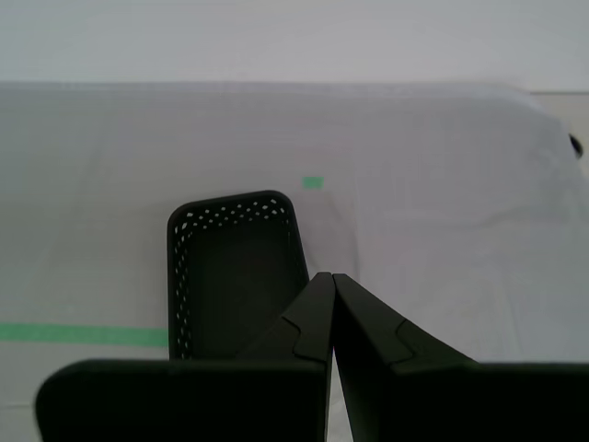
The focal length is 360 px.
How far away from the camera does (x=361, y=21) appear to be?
45.2cm

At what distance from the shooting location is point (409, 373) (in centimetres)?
5.0

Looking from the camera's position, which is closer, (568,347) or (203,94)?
(568,347)

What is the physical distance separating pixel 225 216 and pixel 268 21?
0.257m

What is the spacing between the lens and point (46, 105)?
21.25 inches

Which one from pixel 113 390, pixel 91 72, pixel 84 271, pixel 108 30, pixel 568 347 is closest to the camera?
pixel 113 390

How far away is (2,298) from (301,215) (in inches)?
13.81

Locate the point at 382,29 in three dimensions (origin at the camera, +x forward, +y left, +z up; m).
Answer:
(0.461, -0.106, 0.252)

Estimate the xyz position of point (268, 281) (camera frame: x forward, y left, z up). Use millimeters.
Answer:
(403, 37, -65)

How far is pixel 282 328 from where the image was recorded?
69 millimetres

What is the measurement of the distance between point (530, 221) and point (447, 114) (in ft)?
0.630

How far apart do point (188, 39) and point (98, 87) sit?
7.11 inches

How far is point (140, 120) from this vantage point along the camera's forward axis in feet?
1.719

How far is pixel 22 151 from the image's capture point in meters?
0.496

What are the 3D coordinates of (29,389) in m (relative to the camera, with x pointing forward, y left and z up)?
(0.351, 0.269, -0.165)

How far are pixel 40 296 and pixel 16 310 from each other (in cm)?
2.6

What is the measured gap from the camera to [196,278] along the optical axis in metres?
0.406

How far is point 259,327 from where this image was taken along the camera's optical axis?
37.9 centimetres

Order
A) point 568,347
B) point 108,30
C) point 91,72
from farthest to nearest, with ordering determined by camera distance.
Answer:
point 91,72, point 108,30, point 568,347

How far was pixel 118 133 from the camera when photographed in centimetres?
51.2

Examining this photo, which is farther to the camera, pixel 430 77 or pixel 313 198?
pixel 430 77

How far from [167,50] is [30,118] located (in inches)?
9.33

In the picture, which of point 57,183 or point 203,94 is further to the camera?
point 203,94
